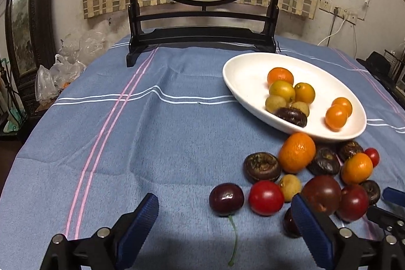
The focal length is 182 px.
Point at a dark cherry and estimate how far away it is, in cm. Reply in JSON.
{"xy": [226, 198], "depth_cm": 14.2}
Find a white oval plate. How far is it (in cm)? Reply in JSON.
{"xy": [247, 76], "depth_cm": 30.5}
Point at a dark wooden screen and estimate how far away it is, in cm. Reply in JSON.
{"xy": [202, 29], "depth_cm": 37.6}
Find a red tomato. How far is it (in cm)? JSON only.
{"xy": [265, 197], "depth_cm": 14.4}
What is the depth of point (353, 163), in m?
0.166
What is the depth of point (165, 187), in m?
0.164
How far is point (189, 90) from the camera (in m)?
0.277
